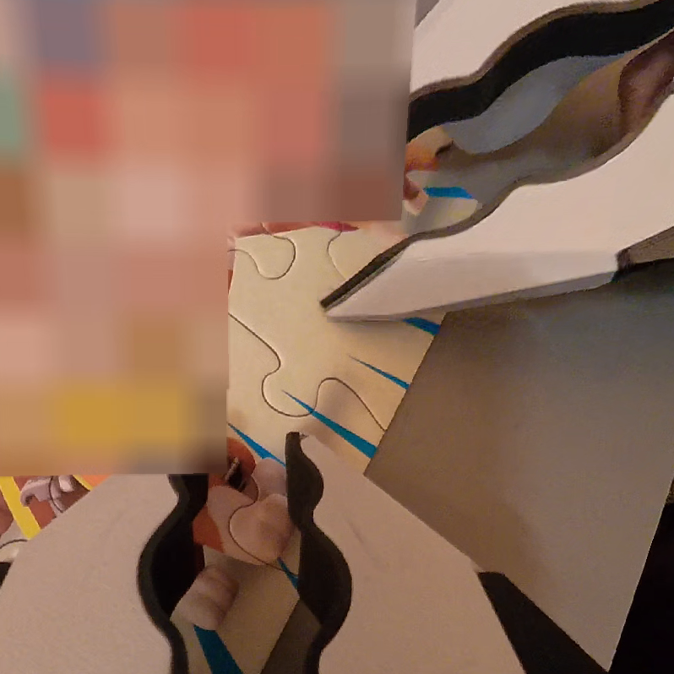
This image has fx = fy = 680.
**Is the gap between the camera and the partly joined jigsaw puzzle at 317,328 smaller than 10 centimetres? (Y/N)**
N.

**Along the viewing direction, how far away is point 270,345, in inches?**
6.7 inches.

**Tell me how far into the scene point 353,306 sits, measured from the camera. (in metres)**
0.174 metres.

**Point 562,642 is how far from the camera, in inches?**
3.2 inches.

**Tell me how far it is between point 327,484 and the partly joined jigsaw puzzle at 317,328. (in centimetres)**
7.2 centimetres.

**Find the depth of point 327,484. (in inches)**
4.4 inches.

